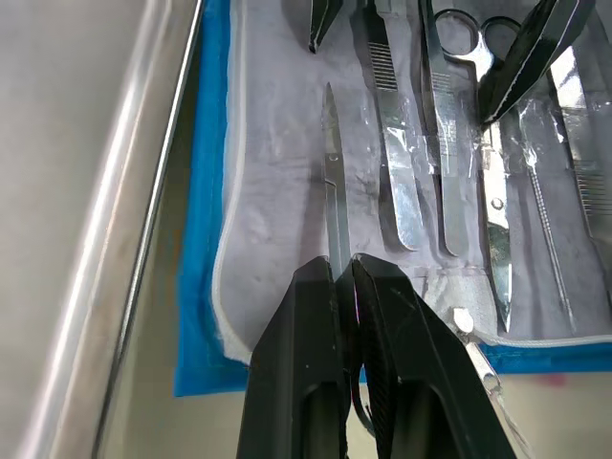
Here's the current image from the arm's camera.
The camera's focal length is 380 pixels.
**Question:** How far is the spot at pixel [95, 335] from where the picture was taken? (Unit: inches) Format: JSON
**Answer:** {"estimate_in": 4.8}

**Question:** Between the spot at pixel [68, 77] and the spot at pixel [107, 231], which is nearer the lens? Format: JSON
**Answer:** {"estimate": "spot at pixel [107, 231]"}

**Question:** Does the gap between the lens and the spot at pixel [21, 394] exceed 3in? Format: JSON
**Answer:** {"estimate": true}

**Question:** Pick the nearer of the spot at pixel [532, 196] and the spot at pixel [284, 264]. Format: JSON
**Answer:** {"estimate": "spot at pixel [284, 264]"}

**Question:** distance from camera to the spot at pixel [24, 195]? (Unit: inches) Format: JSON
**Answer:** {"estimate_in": 5.4}

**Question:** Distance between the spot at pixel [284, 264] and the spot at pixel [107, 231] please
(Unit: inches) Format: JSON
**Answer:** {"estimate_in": 2.5}

